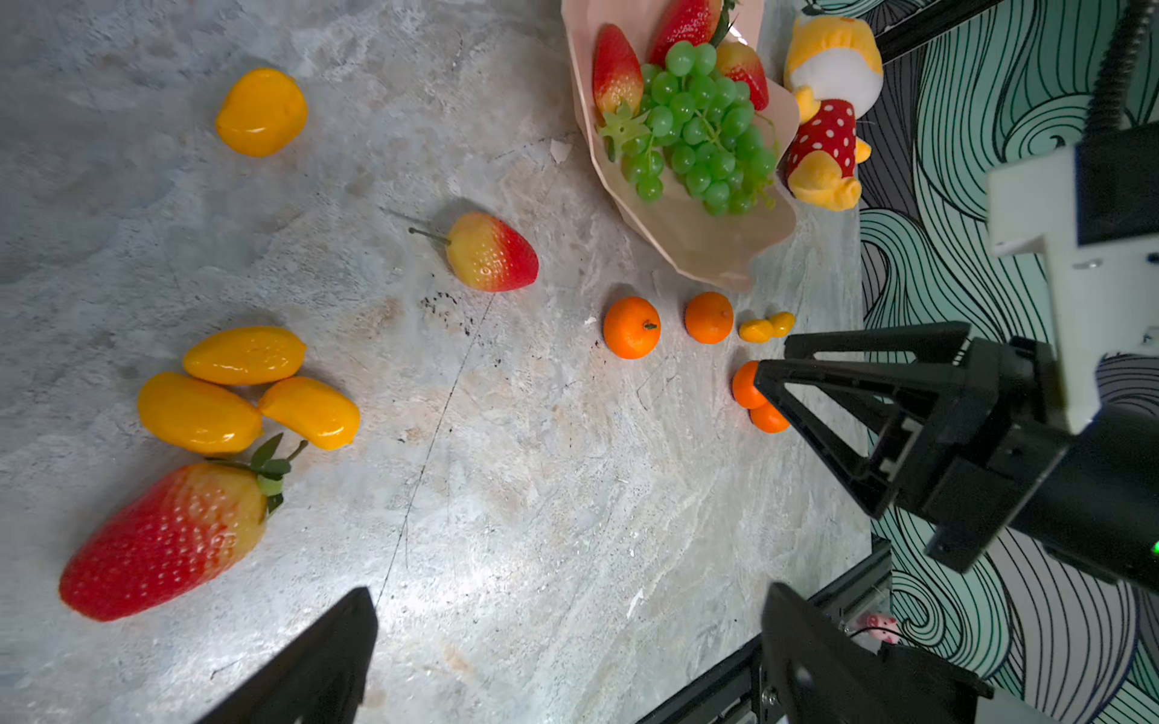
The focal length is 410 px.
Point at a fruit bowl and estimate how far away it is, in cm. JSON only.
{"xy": [710, 247], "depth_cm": 33.1}
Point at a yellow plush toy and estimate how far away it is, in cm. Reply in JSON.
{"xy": [835, 58], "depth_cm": 42.2}
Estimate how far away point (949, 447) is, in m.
0.156
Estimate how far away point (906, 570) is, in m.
0.632
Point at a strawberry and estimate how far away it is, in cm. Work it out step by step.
Pixel: (738, 61)
Opposite edges: (721, 44), (768, 95)
Apparent size = √((768 - 721)² + (95 - 44)²) = 69 px
True size ≈ 5.3 cm
Depth = focal length · true size / apparent size = 410 · 5.3 / 69 = 31.5 cm
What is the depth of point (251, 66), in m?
0.182
